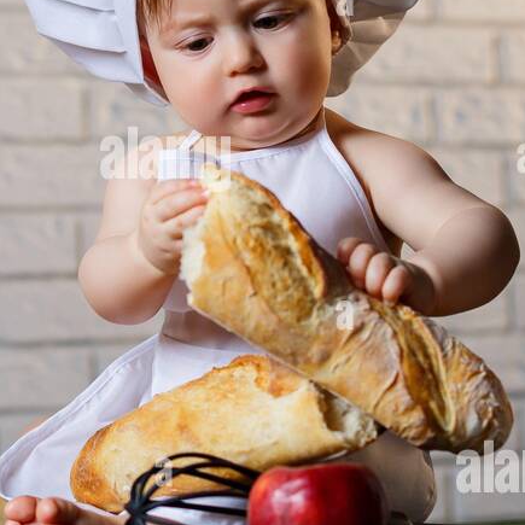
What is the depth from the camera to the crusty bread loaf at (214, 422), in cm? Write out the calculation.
Edges: (71, 495), (369, 418)
Actual span parallel to the image plane ≈ 20.7 cm
Span in the image = √((369 - 71)² + (495 - 418)²) = 308 px
Focal length ≈ 1350 px
Distance from the camera = focal length × actual span / span in the image = 1350 × 20.7 / 308 = 90.7 cm
